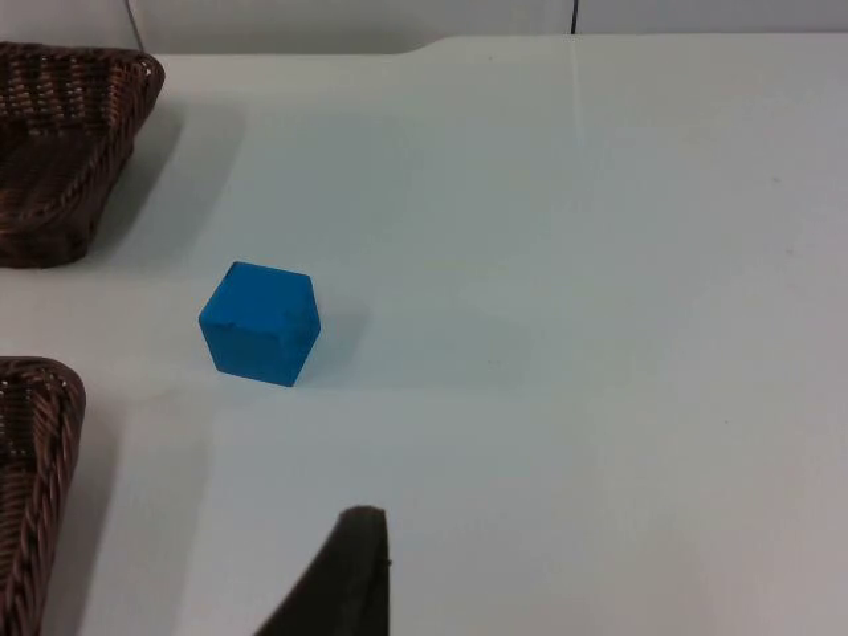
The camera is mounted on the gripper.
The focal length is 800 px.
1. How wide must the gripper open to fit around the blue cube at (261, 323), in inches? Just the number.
2.9
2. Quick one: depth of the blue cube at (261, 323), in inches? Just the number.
17.7
